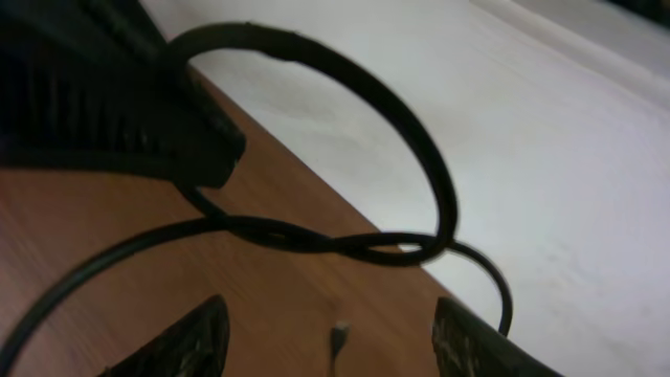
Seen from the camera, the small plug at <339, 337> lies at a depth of 46.1cm.
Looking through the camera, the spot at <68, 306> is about 42.1cm away.
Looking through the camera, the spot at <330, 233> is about 55.7cm away.
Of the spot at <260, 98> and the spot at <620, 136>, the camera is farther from the spot at <260, 98>.
